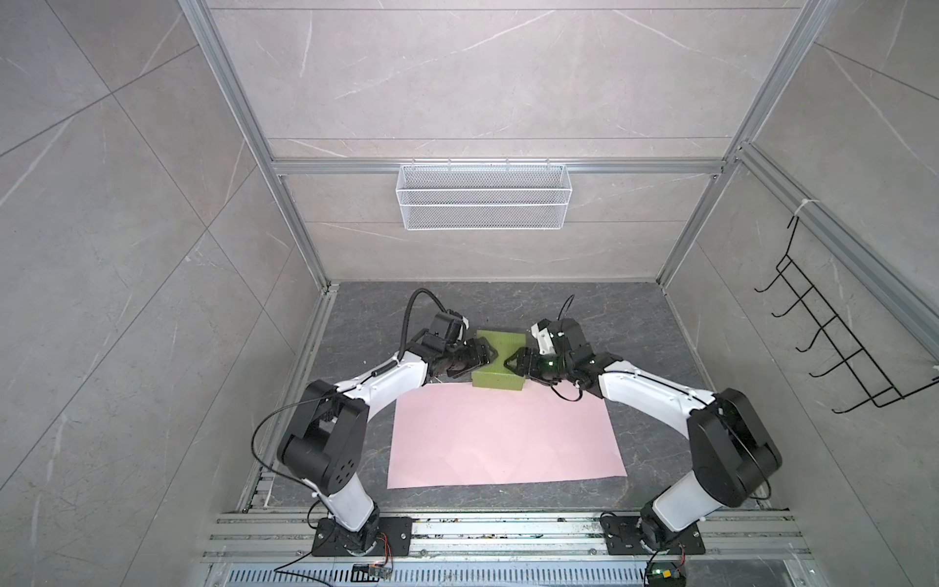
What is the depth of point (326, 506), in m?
0.559
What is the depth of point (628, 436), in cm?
89.0
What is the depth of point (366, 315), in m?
1.143
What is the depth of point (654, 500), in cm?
66.9
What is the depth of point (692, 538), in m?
0.744
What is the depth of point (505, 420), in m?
0.917
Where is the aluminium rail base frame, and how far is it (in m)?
(614, 546), 0.739 m
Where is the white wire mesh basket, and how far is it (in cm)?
(512, 201), 95.4 cm
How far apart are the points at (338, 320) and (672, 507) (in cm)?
98.4
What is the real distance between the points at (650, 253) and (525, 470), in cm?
81.3
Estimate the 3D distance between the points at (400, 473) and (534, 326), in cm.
47.0
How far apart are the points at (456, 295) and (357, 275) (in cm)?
36.4
